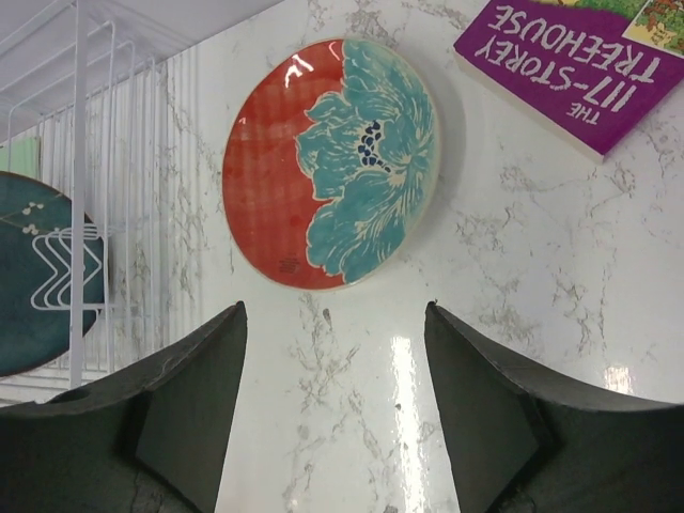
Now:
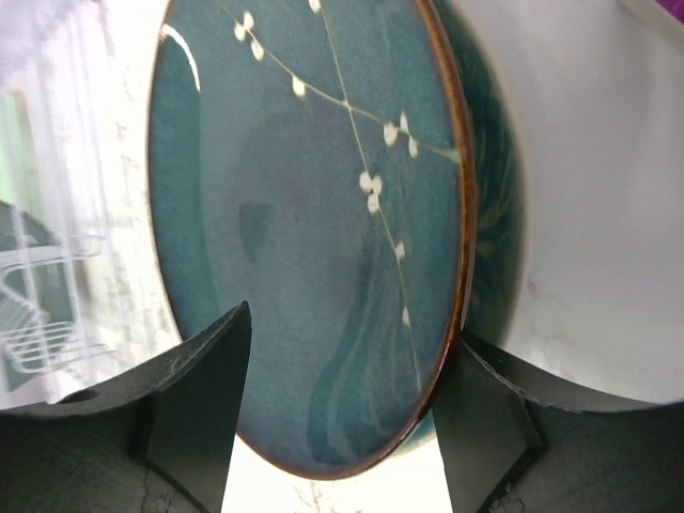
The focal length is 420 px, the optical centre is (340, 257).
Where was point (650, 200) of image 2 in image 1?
[479, 132]
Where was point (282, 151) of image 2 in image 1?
[315, 134]
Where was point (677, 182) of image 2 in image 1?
[486, 125]
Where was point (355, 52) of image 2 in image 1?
[362, 83]
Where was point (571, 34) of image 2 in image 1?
[446, 80]
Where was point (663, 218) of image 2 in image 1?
[484, 138]
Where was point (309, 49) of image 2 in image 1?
[337, 84]
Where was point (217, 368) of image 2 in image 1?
on the gripper
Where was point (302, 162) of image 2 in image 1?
[328, 138]
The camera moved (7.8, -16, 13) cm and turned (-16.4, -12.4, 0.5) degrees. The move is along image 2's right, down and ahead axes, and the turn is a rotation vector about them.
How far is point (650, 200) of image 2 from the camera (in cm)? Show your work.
In image 1: (479, 132)
Lens distortion: small
With the camera's turn undone = (479, 132) rotated by (16.4, 12.4, -0.5) degrees = (620, -43)
Parallax in y = -43 - 200 = -243 px
Pixels from centre = -43 - 257 = -300 px
Depth = (focal length · move down - pixels from centre · move ahead) / parallax = (420 · (-16) - (-300) · 13) / (-243) = (-6720 - (-3900)) / (-243) = -2820 / (-243) = 11.6 cm
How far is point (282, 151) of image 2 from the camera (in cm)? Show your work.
In image 1: (315, 134)
Lens distortion: small
With the camera's turn undone = (315, 134) rotated by (16.4, 12.4, -0.5) degrees = (408, -16)
Parallax in y = -16 - 151 = -167 px
Pixels from centre = -16 - 257 = -273 px
Depth = (focal length · move down - pixels from centre · move ahead) / parallax = (420 · (-16) - (-273) · 13) / (-167) = (-6720 - (-3549)) / (-167) = -3171 / (-167) = 19.0 cm
